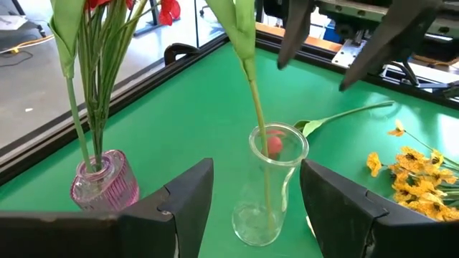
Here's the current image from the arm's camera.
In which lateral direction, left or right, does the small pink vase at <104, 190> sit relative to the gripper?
left
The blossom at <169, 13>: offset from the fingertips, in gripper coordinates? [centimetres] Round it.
7 centimetres to the left, 8 centimetres up, 14 centimetres forward
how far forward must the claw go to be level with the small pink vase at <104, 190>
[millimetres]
about 104 millimetres
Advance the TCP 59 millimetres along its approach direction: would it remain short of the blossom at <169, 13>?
yes
